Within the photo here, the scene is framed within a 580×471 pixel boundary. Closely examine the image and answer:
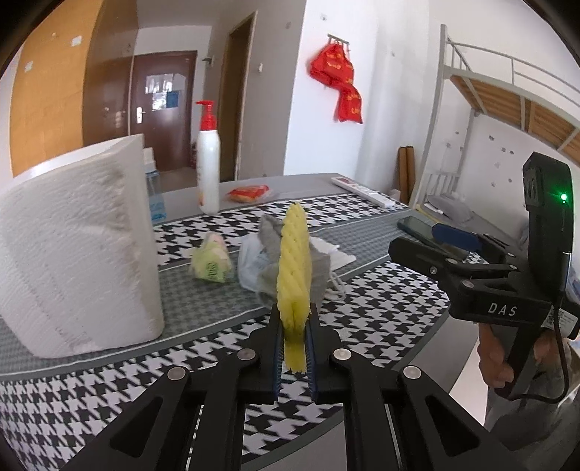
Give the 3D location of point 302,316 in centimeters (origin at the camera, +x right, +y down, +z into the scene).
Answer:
(0.6, 3.6, 9.8)

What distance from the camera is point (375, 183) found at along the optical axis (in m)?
2.10

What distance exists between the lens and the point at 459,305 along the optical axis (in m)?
0.08

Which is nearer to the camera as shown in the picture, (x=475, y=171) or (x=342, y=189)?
(x=342, y=189)

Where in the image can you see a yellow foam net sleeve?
[294,267]

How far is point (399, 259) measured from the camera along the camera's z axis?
14.3cm

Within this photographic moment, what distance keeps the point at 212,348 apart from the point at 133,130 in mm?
3793

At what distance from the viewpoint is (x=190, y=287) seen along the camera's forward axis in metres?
0.23

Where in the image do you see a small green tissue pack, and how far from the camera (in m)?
(209,265), 0.222 m

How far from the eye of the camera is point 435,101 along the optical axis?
1029mm

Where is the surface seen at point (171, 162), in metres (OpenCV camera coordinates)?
(-1.935, -1.218, 3.244)

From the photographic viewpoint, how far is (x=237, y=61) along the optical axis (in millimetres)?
2056

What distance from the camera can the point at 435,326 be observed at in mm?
211

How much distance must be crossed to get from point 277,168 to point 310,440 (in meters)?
1.57

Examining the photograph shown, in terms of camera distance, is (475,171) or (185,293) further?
(475,171)

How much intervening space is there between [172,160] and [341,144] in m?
2.86

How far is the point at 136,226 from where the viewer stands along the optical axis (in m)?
0.14

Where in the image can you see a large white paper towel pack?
[69,252]

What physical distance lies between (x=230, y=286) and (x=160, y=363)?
0.12m

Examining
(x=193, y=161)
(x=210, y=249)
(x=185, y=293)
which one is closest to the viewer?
(x=185, y=293)
